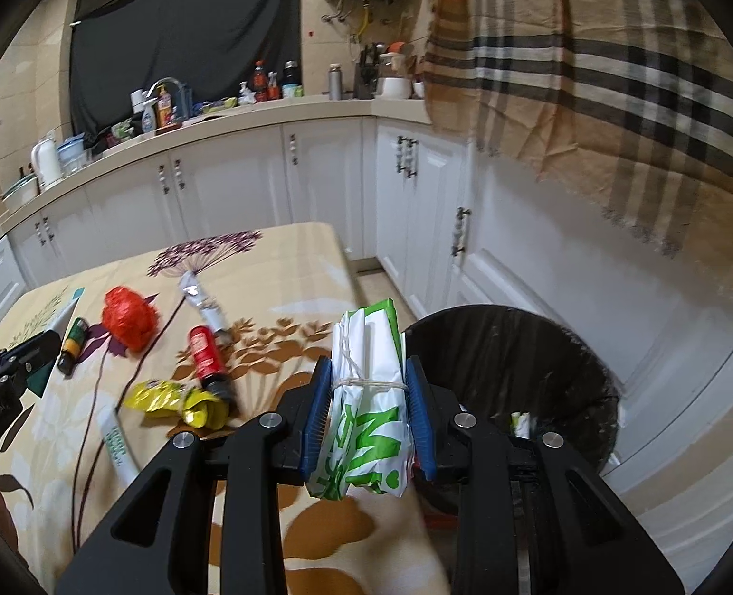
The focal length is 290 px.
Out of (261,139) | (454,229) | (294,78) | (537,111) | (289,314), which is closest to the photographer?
(289,314)

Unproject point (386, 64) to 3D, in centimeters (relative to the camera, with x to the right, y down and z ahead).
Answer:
(8.4, -101.9, 98.1)

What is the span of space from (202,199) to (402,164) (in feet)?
2.435

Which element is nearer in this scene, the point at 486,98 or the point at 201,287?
the point at 201,287

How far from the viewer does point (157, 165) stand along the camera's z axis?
792mm

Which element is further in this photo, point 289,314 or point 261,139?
point 261,139

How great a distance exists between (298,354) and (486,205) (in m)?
0.478

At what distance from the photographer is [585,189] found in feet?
0.831

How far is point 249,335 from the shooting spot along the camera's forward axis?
229mm

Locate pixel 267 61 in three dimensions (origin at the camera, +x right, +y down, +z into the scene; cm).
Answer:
(-53.0, -124.6, 110.6)

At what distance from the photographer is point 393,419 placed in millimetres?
94

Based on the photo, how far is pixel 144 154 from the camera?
2.406 feet

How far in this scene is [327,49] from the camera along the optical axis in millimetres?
1107

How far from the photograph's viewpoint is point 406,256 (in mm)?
990

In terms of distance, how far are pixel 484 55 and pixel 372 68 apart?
3.375ft

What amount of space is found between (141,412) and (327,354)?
0.522 ft

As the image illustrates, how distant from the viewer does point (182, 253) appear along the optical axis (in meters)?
0.350

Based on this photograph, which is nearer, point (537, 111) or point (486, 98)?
point (537, 111)

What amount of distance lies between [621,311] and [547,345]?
4.68 inches

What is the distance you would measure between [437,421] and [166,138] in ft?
3.743

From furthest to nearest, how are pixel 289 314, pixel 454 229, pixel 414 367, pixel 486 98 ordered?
pixel 454 229
pixel 486 98
pixel 289 314
pixel 414 367

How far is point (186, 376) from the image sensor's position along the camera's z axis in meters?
0.194

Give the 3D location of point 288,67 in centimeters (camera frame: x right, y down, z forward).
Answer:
(-41.9, -121.7, 115.7)
